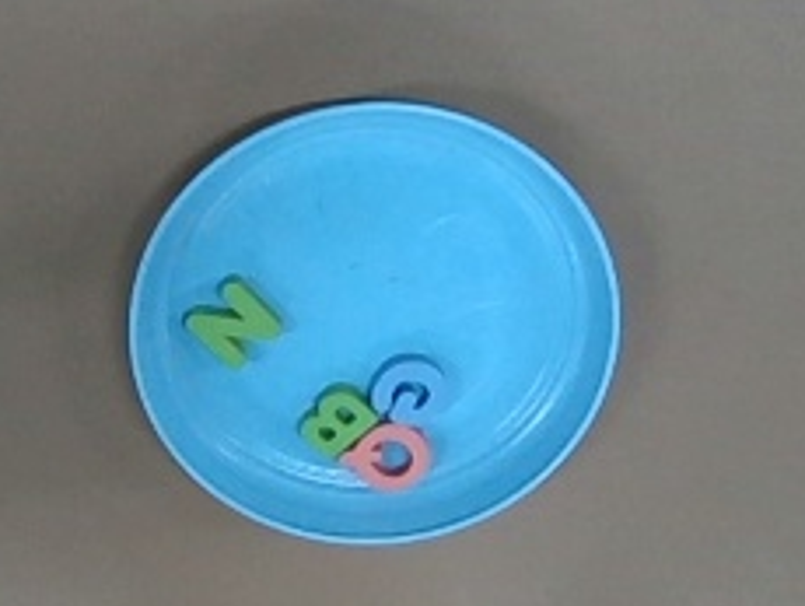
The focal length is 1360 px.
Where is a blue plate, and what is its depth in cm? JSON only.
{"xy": [383, 232], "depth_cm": 55.5}
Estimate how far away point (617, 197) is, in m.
0.555
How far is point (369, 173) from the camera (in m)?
0.543
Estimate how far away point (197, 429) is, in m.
0.574
